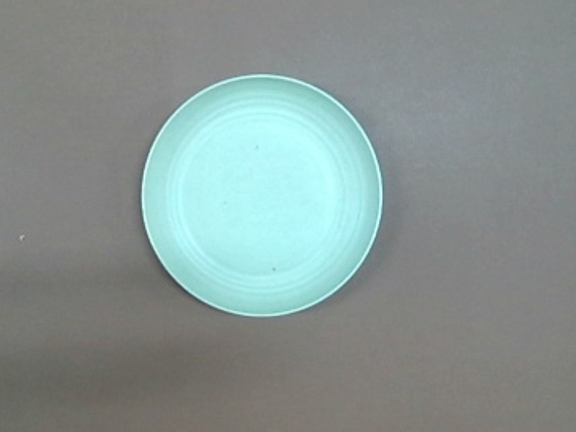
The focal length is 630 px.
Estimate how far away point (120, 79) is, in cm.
58.7
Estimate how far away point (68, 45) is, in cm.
58.3
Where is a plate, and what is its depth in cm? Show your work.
Pixel: (260, 191)
Endpoints: (142, 195), (381, 195)
Size in pixels = 381 - 142 = 239 px
Physical size: about 22.5 cm
Distance from the camera = focal length * physical size / size in pixels = 630 * 22.5 / 239 = 59.3 cm
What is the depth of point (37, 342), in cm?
62.3
